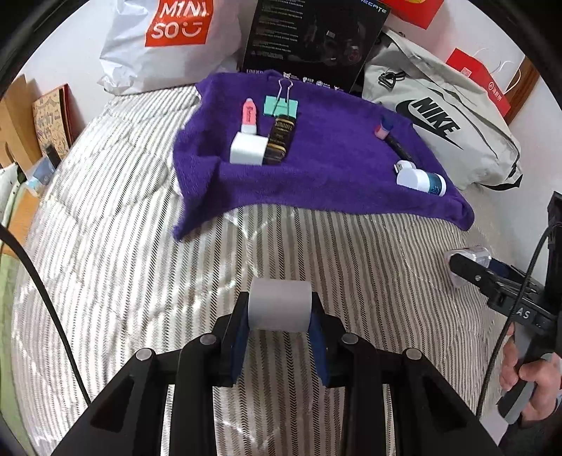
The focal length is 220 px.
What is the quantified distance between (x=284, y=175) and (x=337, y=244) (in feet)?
0.24

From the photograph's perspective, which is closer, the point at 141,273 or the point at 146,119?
the point at 141,273

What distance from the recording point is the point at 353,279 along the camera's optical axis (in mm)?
166

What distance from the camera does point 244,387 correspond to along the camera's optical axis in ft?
0.37

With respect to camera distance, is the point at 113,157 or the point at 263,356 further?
the point at 113,157

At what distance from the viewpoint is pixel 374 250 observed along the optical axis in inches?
7.28

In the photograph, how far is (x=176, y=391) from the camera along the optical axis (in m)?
0.05

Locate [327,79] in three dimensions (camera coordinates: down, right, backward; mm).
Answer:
(-303, 91, -306)

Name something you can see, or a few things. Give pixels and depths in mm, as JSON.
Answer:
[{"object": "grey roll", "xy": [279, 308], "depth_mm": 102}]

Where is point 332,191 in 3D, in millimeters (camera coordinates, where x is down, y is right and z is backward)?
(-43, 44, -170)

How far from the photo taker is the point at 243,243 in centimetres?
16.0

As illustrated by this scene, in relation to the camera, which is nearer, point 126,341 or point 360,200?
point 126,341

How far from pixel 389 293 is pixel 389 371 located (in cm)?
11.8

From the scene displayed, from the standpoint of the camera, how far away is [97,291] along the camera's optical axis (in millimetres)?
115

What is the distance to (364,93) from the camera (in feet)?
1.10

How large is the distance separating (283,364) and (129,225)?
6.12 inches

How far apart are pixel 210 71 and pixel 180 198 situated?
0.815 ft

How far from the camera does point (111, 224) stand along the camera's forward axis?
140mm
